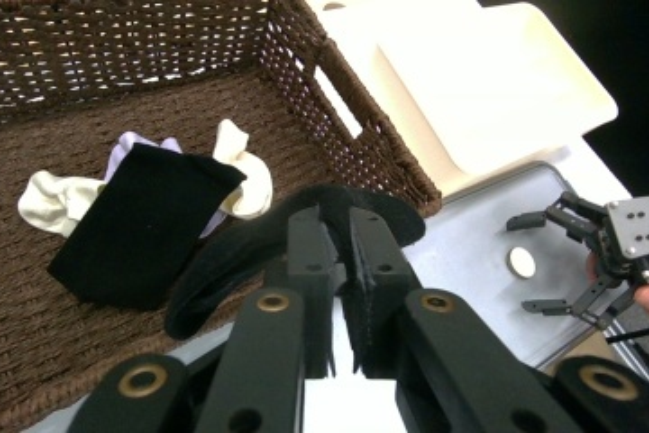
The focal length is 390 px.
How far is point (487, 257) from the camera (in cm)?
44.0
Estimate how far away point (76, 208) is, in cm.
28.1
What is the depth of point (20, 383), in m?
0.278
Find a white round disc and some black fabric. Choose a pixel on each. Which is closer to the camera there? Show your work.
White round disc: at (521, 266), depth: about 44.0 cm
Black fabric: at (119, 260), depth: about 28.6 cm
Depths: 28.6 < 44.0
Closer: black fabric
